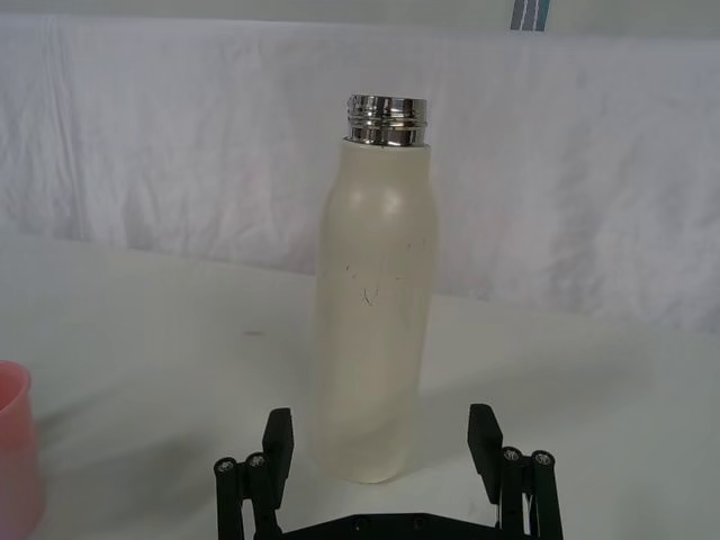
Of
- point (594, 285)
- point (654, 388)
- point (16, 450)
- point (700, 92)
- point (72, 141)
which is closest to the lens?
point (16, 450)

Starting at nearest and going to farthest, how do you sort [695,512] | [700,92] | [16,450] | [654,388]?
[16,450] → [695,512] → [654,388] → [700,92]

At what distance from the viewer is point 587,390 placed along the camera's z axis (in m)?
0.387

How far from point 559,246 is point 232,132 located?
0.458 metres

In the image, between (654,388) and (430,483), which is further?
(654,388)

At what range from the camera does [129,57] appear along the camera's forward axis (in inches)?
23.35

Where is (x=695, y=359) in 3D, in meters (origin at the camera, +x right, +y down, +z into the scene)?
(0.341, 0.085, 0.451)

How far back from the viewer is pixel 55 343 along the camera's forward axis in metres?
0.402

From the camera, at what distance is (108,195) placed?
2.208 feet

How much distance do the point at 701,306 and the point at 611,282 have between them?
11.3 centimetres

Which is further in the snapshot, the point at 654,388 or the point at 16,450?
the point at 654,388

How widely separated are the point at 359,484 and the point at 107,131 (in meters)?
0.618

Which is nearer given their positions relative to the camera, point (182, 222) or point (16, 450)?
point (16, 450)

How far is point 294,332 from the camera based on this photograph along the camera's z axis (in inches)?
17.65

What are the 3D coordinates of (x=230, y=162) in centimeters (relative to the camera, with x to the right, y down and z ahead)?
(-18.7, -15.9, 61.4)

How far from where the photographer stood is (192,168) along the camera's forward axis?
0.629 meters

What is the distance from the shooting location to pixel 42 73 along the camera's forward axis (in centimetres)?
62.6

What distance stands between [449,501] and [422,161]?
203 millimetres

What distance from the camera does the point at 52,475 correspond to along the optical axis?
0.269 m

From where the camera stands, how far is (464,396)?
0.370 m

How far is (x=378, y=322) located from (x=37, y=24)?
2.276ft

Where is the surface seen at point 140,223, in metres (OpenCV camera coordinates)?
(-0.346, -0.083, 0.679)

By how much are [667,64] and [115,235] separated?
77.3cm
